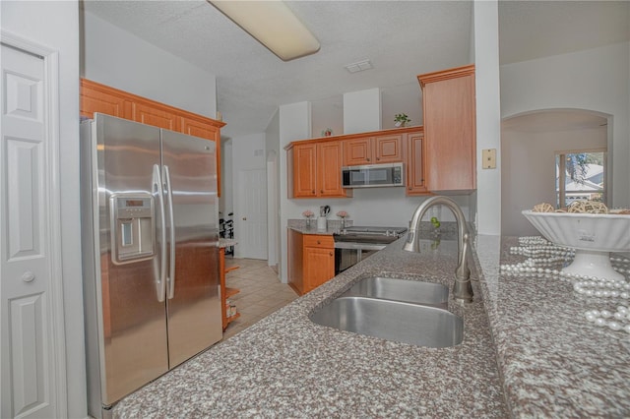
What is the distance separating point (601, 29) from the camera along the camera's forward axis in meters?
2.66

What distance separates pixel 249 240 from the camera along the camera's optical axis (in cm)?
660

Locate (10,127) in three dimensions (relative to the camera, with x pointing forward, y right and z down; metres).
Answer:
(1.48, -1.53, -0.41)

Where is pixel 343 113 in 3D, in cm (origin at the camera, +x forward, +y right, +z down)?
(458, 44, -149)

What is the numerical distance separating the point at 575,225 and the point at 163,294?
7.40 feet

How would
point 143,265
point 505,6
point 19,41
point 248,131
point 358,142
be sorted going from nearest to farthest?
point 19,41
point 143,265
point 505,6
point 358,142
point 248,131

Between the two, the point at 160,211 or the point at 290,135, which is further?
the point at 290,135

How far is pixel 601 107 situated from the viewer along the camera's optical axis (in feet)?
9.84

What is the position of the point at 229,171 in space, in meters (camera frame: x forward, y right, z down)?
(6.87, -1.99, -0.88)

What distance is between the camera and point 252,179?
6453 millimetres

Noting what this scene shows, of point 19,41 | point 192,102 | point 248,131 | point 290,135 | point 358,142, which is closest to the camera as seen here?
point 19,41

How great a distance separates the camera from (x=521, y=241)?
138 centimetres

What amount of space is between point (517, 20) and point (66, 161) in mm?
3501

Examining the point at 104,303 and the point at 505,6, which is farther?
the point at 505,6

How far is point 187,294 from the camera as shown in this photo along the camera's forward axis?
2289 mm

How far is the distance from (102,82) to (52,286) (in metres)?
1.67

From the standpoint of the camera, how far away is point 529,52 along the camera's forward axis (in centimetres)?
302

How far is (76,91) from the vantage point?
1754mm

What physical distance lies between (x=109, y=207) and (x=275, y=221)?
415 centimetres

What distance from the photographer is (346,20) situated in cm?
243

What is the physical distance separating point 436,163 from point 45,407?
2.85 meters

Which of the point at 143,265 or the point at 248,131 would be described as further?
the point at 248,131

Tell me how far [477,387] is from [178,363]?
230cm
